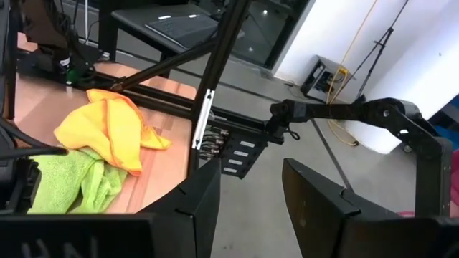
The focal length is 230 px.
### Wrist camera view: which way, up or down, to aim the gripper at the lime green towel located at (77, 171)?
down

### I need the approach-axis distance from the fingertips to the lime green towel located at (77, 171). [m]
0.244

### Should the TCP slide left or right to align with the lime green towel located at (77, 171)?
left

